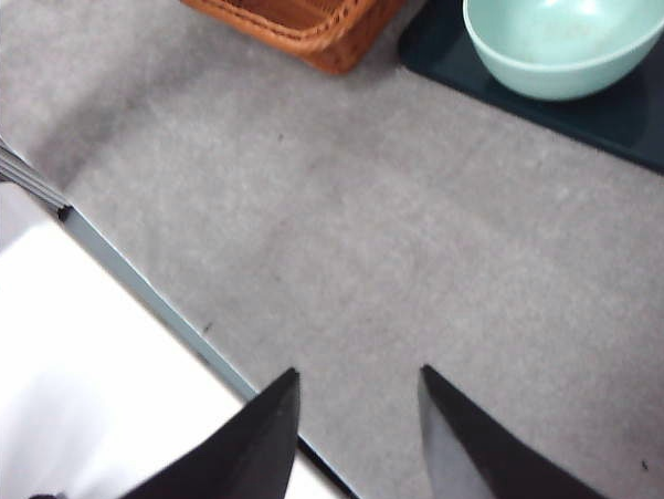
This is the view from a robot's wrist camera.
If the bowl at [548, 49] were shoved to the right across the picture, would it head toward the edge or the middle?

The edge.

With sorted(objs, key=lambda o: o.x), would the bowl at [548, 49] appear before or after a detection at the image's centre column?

After.

